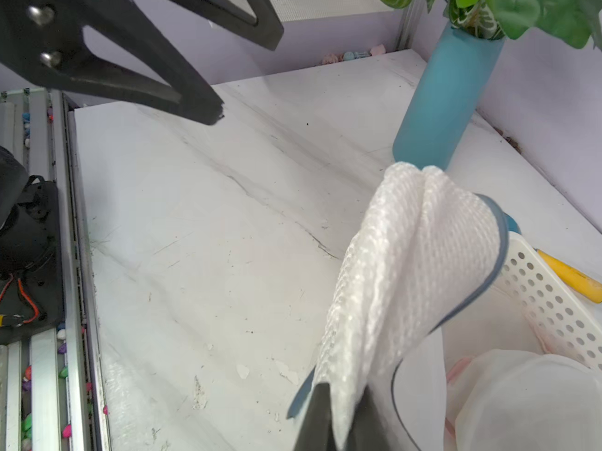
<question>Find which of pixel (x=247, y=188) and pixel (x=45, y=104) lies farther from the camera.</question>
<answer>pixel (x=45, y=104)</answer>
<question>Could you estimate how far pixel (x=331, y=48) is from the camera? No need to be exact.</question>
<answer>approximately 703 mm</answer>
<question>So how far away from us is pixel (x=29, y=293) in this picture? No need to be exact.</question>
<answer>approximately 382 mm</answer>
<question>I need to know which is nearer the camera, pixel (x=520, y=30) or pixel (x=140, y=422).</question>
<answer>pixel (x=520, y=30)</answer>
